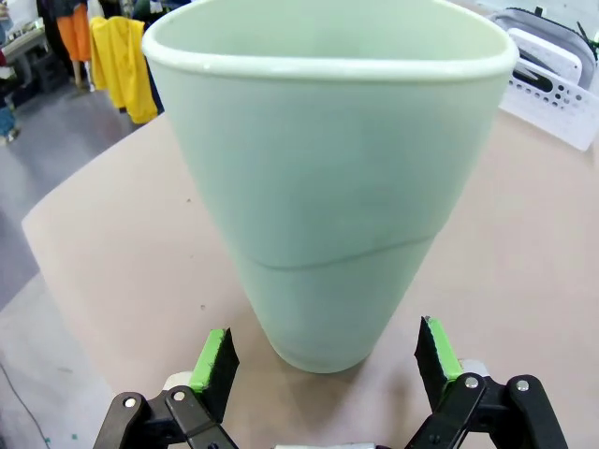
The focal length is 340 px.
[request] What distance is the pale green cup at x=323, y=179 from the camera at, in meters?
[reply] 0.058 meters
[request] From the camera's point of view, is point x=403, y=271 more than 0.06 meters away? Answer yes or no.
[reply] yes
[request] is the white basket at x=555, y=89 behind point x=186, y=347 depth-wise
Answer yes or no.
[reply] yes
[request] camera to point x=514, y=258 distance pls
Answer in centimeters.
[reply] 20.9 centimeters
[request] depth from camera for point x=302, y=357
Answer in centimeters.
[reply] 15.2 centimeters
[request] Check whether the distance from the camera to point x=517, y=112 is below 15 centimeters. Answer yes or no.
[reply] no
